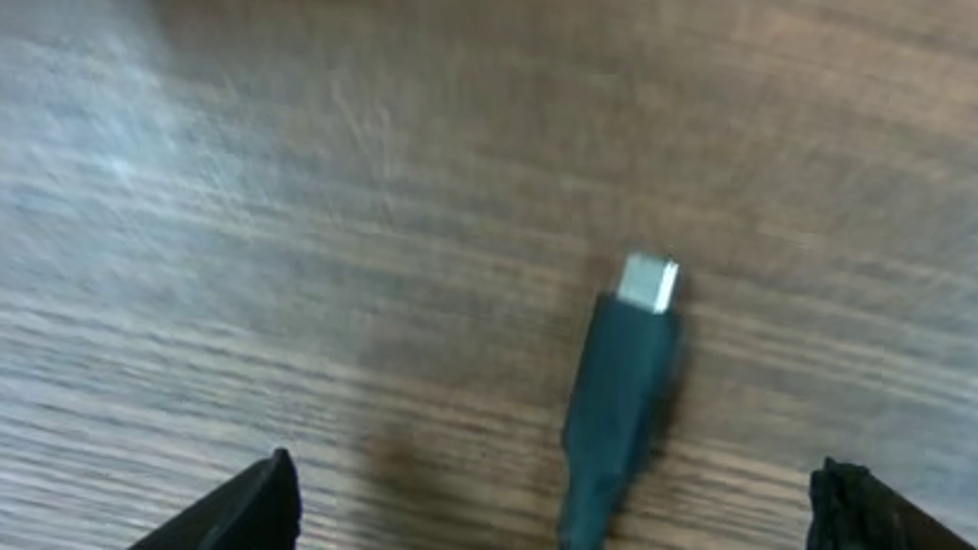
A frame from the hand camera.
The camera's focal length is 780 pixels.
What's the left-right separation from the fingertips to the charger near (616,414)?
Right 0.008 m.
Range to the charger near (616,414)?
About 0.109 m.
